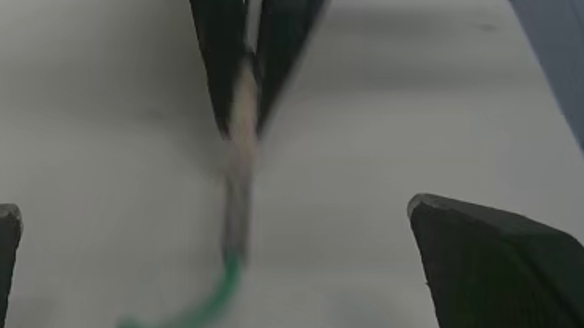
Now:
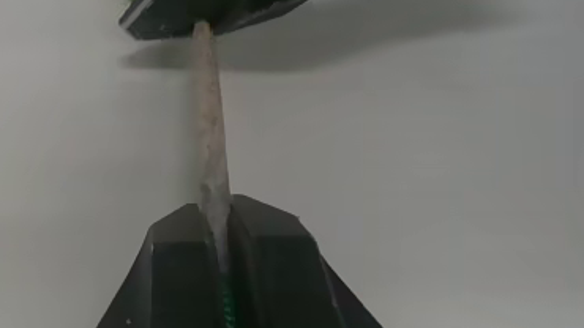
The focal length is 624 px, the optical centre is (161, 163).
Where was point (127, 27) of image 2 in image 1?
moved
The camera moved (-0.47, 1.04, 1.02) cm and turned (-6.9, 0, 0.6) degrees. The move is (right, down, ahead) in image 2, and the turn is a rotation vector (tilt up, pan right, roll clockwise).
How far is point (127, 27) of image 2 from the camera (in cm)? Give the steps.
Same point in image 1: it moved, so can't triangulate
Depth by eye ≈ 12.7 cm
